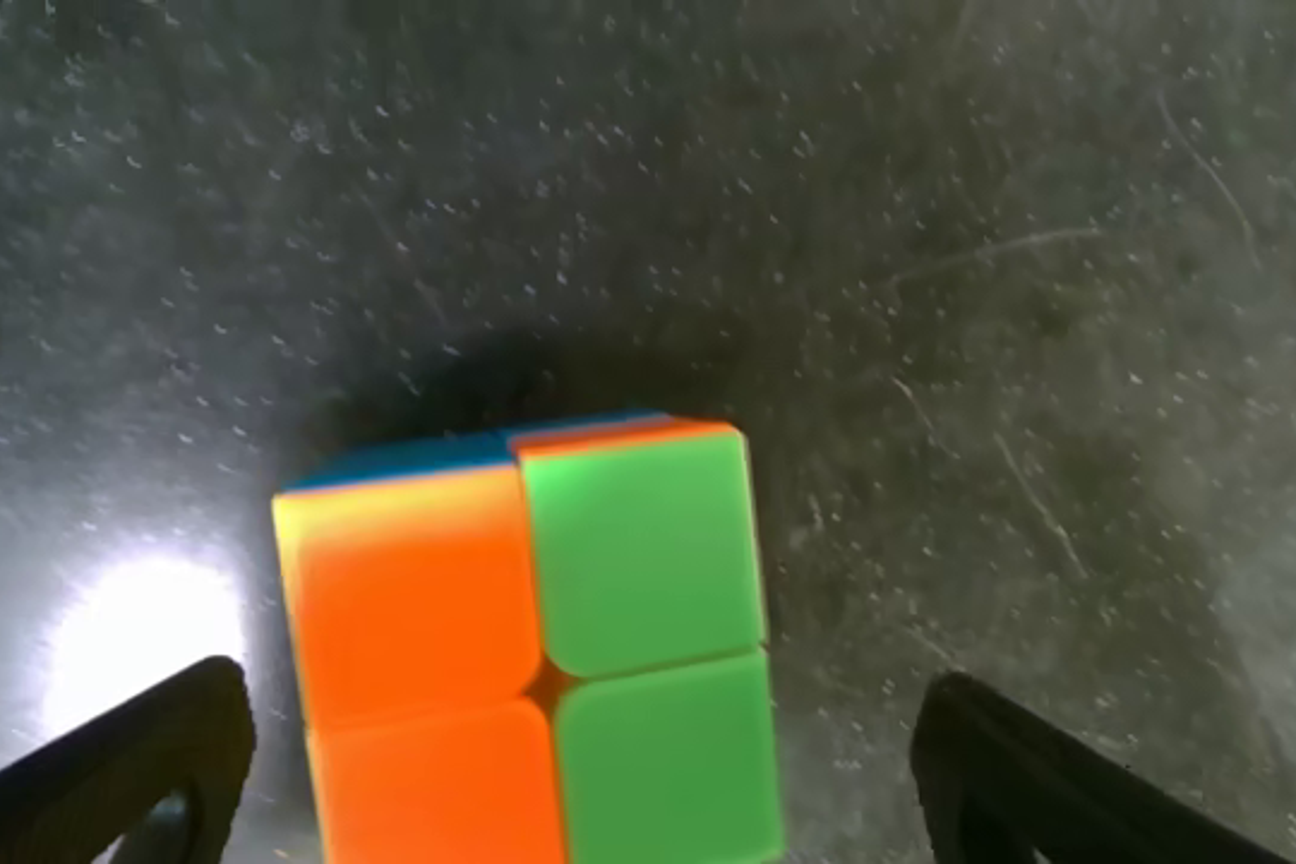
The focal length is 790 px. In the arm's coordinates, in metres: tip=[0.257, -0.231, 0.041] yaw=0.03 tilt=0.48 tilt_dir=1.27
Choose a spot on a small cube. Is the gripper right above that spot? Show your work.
Small cube: at (529, 637)
Where the gripper would land: (586, 680)
Error right in the image ≈ -0.008 m
Error up in the image ≈ 0.008 m
Image right, in the arm's axes = (cos(yaw), sin(yaw)) = (cos(0.03), sin(0.03)) = (1.000, 0.030)
Image up, in the arm's axes = (-sin(yaw), cos(yaw)) = (-0.030, 1.000)
Move = error right × image right + error up × image up = -0.008 × (1.000, 0.030) + 0.008 × (-0.030, 1.000) = (-0.008, 0.008) m
Target = tip + move = (0.257, -0.231) + (-0.008, 0.008) = (0.249, -0.223) m
Length of the move = √((-0.008)² + 0.008²) = 0.011 m
Lined up (within 0.02 m)? 0.011 < 0.02, so yes
